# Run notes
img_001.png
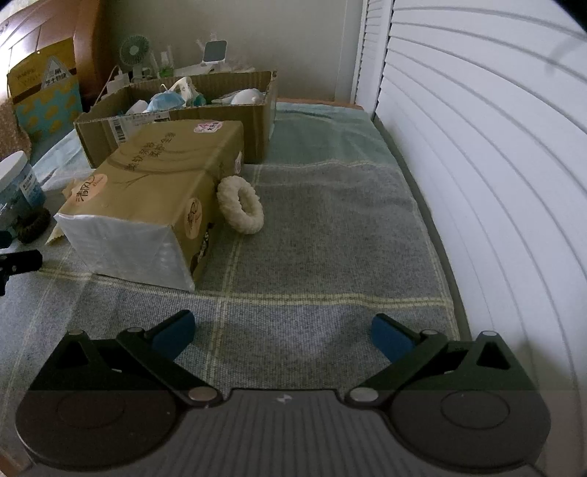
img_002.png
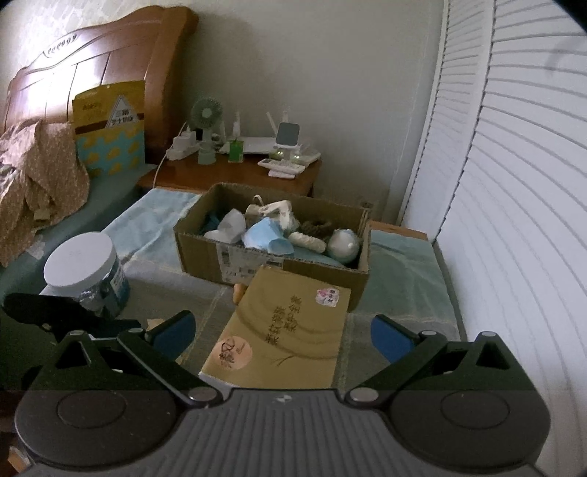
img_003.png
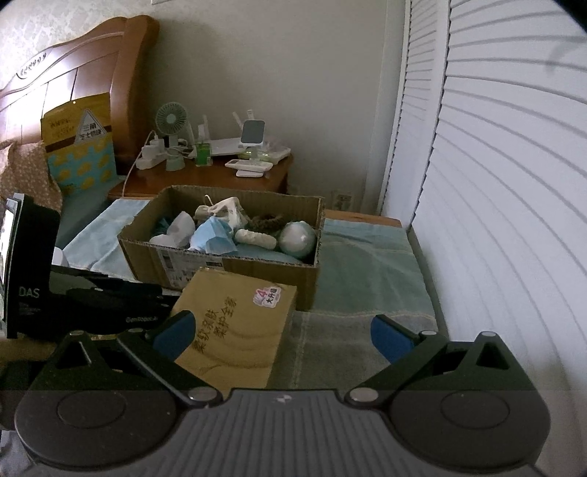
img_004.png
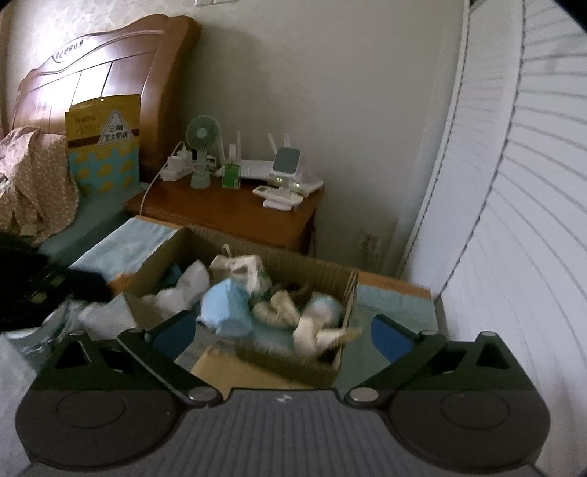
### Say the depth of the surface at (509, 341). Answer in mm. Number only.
188

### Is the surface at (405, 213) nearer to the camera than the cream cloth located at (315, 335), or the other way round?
cream cloth located at (315, 335)

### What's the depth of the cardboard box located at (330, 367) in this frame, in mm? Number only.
205

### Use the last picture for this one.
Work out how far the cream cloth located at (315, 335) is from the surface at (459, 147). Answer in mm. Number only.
578

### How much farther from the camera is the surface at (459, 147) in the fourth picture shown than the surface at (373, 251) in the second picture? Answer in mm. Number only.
118

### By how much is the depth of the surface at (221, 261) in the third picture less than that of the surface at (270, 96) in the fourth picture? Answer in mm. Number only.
530

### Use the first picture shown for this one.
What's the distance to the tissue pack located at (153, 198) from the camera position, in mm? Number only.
134

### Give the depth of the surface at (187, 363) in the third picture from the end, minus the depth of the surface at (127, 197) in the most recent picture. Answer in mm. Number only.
-475

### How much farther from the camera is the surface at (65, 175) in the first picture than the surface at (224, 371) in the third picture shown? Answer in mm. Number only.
101

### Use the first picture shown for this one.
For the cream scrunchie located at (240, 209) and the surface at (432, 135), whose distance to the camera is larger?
surface at (432, 135)

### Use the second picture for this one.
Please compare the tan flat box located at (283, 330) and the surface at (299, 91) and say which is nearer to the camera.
tan flat box located at (283, 330)

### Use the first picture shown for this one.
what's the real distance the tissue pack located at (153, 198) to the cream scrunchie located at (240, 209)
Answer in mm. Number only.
59

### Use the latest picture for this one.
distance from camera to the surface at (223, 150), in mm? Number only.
916

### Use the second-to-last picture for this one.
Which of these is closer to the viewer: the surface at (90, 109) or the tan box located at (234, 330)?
tan box located at (234, 330)

